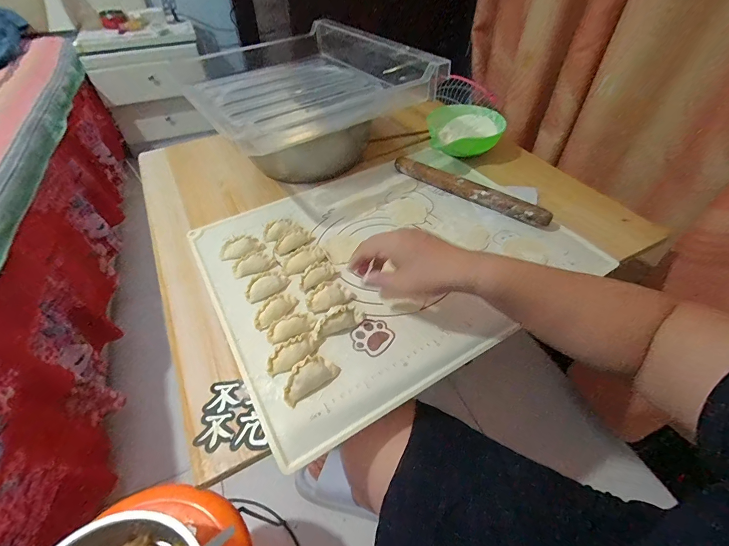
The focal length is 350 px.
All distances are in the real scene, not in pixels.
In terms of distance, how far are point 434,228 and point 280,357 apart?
0.314m

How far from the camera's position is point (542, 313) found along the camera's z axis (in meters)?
0.340

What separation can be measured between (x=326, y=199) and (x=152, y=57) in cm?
146.9

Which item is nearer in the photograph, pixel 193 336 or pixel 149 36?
pixel 193 336

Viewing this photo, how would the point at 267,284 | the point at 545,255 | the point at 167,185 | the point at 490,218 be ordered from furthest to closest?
the point at 167,185
the point at 490,218
the point at 545,255
the point at 267,284

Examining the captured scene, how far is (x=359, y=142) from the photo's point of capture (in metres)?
0.627

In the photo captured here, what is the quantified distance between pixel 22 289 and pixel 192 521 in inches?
23.47

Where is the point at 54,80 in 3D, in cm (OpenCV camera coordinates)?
(-108.6, -67.5, 124.3)

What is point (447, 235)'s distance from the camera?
0.559 meters

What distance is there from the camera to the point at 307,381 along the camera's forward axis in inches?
14.48

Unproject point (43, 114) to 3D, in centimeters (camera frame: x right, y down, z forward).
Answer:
(-94.9, -47.0, 104.9)

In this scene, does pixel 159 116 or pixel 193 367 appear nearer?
pixel 193 367

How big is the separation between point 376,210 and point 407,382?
0.975ft

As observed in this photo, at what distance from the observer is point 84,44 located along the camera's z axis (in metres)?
1.412

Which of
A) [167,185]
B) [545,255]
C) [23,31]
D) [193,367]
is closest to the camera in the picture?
[193,367]

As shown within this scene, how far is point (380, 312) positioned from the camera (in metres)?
0.443

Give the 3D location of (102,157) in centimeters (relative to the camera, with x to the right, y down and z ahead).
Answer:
(-97.7, -43.1, 132.2)

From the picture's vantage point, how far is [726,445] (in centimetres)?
26.6

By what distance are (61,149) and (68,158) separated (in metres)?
0.032

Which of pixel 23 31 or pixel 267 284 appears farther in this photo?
pixel 23 31

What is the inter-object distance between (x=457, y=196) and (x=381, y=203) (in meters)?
0.130

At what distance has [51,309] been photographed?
0.777 m

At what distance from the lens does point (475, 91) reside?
980 mm
